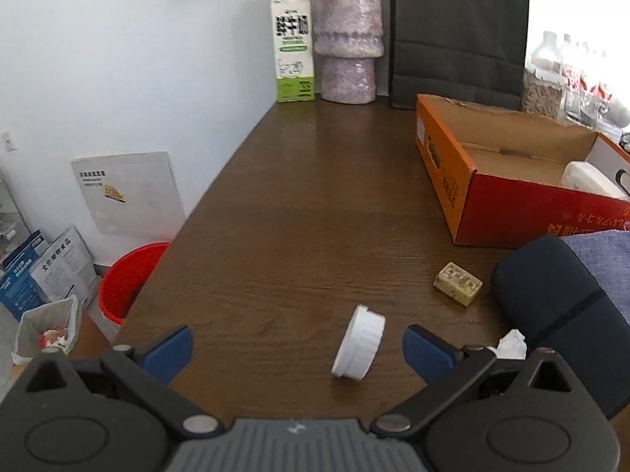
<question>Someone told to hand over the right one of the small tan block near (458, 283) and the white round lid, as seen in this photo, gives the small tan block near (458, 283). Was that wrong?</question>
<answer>no</answer>
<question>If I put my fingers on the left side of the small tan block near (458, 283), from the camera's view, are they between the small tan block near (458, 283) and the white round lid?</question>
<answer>yes</answer>
